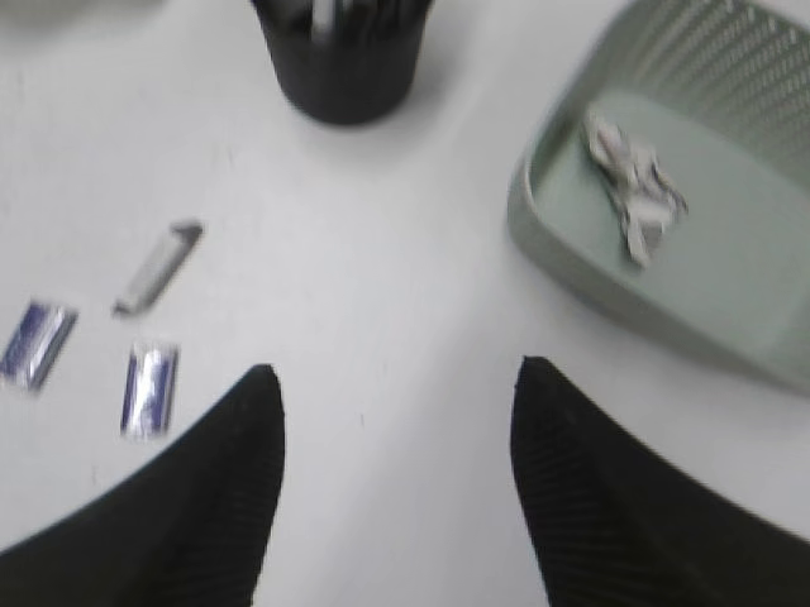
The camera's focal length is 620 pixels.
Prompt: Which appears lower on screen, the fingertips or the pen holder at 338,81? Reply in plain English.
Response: In the picture, the fingertips appear lower than the pen holder at 338,81.

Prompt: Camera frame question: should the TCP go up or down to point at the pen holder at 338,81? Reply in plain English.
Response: Up, as the camera sees it.

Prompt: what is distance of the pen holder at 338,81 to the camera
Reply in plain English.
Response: About 0.292 m from the camera.

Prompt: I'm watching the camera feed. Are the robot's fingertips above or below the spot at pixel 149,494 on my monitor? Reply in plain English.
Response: In the photo, the robot's fingertips are above the spot at pixel 149,494.

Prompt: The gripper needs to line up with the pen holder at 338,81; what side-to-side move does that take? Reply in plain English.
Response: From here, 0.025 m left.

